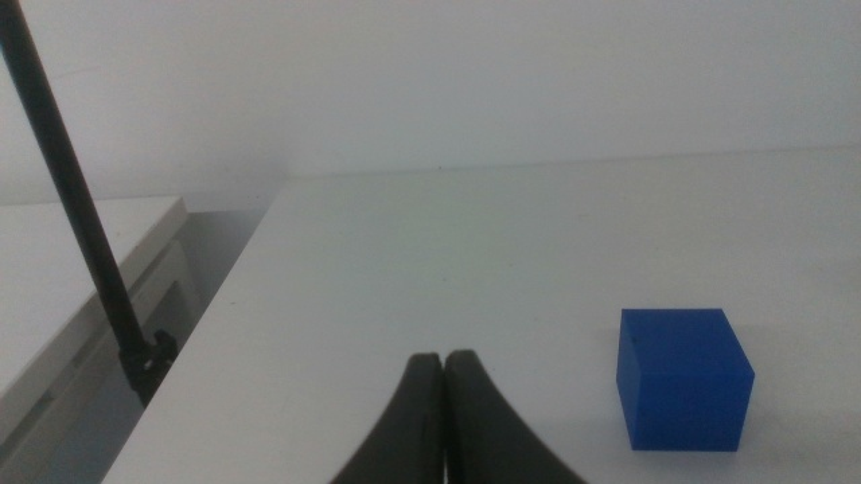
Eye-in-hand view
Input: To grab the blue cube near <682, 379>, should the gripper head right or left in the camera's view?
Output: right
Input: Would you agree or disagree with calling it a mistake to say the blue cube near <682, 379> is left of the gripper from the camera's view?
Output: agree
